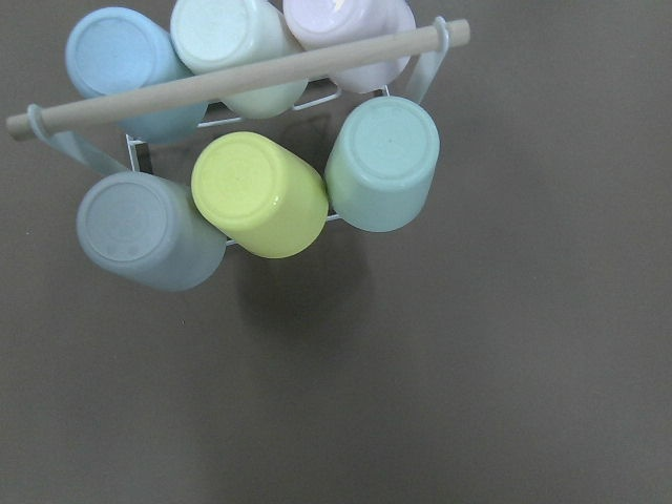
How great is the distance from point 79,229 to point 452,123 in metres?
0.319

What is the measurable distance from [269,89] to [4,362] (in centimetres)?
31.9

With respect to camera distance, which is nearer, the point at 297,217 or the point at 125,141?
the point at 297,217

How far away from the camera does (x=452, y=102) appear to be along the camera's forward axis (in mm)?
446

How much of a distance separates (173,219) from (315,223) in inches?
3.83

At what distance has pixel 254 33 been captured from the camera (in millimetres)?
288

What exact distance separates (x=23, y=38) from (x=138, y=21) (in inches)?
8.93

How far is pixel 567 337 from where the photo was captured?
42.6 cm

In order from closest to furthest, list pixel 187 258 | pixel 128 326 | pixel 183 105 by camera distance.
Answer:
pixel 183 105 < pixel 187 258 < pixel 128 326

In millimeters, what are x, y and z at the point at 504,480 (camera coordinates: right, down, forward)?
(142, 191, 412)

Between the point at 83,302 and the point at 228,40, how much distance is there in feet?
0.844

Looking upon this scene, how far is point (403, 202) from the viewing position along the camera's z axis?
0.303 m

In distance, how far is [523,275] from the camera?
16.96 inches

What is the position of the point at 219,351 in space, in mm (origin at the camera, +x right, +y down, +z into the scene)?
(-99, 82, 414)

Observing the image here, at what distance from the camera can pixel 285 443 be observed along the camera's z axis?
0.409 metres

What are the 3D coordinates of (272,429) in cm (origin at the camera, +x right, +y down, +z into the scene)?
(-5.4, 14.7, 41.0)

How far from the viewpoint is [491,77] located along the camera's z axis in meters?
0.449

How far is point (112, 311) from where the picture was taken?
413mm

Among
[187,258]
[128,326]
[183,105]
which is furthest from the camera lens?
[128,326]

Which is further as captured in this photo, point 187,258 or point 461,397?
point 461,397

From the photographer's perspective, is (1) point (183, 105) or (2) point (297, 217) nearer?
(1) point (183, 105)

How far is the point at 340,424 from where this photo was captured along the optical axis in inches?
16.23

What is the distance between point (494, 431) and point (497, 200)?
0.659 ft
